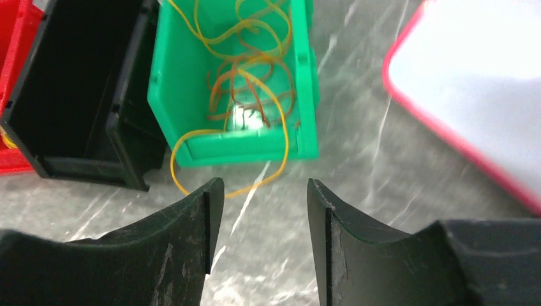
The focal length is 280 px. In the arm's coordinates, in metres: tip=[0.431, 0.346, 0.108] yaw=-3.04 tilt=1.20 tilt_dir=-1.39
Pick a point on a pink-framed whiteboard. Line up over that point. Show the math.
Pink-framed whiteboard: pixel (462, 60)
Spot straight below the gripper: (292, 207)
Offset right in the image ≈ 0.132 m
Offset up in the image ≈ 0.093 m
Image right, in the arm's axes = (cos(yaw), sin(yaw)) = (cos(-3.04), sin(-3.04)) = (-0.995, -0.101)
Image up, in the arm's axes = (-sin(yaw), cos(yaw)) = (0.101, -0.995)
Move = offset right × image right + offset up × image up = 0.132 × (-0.995, -0.101) + 0.093 × (0.101, -0.995) = (-0.122, -0.106) m
Goal = tip + move = (0.431, 0.346) + (-0.122, -0.106) = (0.309, 0.240) m
Length of the move = √((-0.122)² + (-0.106)²) = 0.162 m
Lined up already (within 0.02 m)? 0.162 ≥ 0.02, so no
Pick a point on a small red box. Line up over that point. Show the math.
Small red box: pixel (21, 15)
Spot straight below the gripper: (292, 207)
Offset right in the image ≈ -0.251 m
Offset up in the image ≈ 0.181 m
Image right, in the arm's axes = (cos(yaw), sin(yaw)) = (cos(-3.04), sin(-3.04)) = (-0.995, -0.101)
Image up, in the arm's axes = (-sin(yaw), cos(yaw)) = (0.101, -0.995)
Move = offset right × image right + offset up × image up = -0.251 × (-0.995, -0.101) + 0.181 × (0.101, -0.995) = (0.268, -0.155) m
Goal = tip + move = (0.431, 0.346) + (0.268, -0.155) = (0.699, 0.191) m
Length of the move = √(0.268² + (-0.155)²) = 0.310 m
Lined up already (within 0.02 m)? 0.310 ≥ 0.02, so no
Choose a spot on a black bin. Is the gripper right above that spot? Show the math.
Black bin: pixel (80, 123)
Spot straight below the gripper: (292, 207)
Offset right in the image ≈ -0.224 m
Offset up in the image ≈ 0.091 m
Image right, in the arm's axes = (cos(yaw), sin(yaw)) = (cos(-3.04), sin(-3.04)) = (-0.995, -0.101)
Image up, in the arm's axes = (-sin(yaw), cos(yaw)) = (0.101, -0.995)
Move = offset right × image right + offset up × image up = -0.224 × (-0.995, -0.101) + 0.091 × (0.101, -0.995) = (0.232, -0.068) m
Goal = tip + move = (0.431, 0.346) + (0.232, -0.068) = (0.663, 0.278) m
Length of the move = √(0.232² + (-0.068)²) = 0.242 m
Lined up (within 0.02 m)? 0.242 ≥ 0.02, so no
